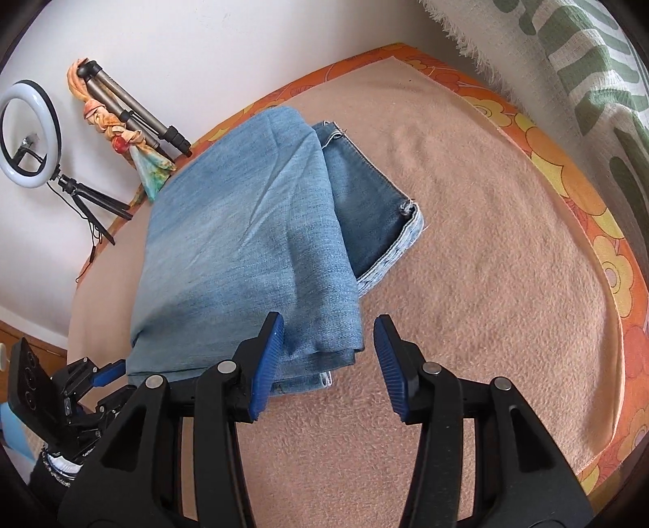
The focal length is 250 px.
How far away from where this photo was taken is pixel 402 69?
10.09 inches

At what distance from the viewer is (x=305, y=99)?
0.30 m

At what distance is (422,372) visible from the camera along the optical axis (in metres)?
0.07

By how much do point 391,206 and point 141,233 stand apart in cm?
41.3

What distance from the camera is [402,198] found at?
0.12 m

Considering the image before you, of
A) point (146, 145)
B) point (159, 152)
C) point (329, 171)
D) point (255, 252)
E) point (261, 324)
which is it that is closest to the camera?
point (261, 324)

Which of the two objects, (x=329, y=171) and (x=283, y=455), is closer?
(x=283, y=455)

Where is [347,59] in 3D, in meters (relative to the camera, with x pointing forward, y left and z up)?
(0.342, -0.040, 0.352)

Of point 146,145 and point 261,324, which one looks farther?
point 146,145

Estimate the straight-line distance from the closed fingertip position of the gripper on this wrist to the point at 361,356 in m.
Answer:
0.04

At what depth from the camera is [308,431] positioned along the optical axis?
13.4 centimetres

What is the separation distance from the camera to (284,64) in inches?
13.26

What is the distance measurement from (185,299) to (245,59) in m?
0.40

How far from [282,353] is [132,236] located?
429 mm

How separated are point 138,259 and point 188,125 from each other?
26.9 centimetres

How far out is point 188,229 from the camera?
8.20 inches

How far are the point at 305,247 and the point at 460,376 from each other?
11.7 centimetres

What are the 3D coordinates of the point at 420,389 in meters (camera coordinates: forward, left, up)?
(0.068, -0.031, -0.043)

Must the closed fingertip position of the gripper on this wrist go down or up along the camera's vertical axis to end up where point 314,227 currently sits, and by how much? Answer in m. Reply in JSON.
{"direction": "up", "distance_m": 0.052}

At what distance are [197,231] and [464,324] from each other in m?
0.22

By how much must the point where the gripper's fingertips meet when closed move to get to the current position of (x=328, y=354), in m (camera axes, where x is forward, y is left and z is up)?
(-0.028, 0.000, -0.006)

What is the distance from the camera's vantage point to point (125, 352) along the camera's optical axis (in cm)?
24.0

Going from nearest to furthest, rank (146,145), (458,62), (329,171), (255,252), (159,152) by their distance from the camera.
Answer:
(255,252) < (329,171) < (458,62) < (146,145) < (159,152)

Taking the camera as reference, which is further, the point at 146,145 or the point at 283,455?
the point at 146,145

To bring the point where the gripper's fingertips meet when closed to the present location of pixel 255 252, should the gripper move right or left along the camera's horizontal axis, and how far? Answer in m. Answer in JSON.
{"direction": "left", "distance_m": 0.044}

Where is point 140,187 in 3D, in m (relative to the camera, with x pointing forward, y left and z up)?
(0.403, 0.391, 0.145)

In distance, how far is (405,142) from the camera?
203 millimetres
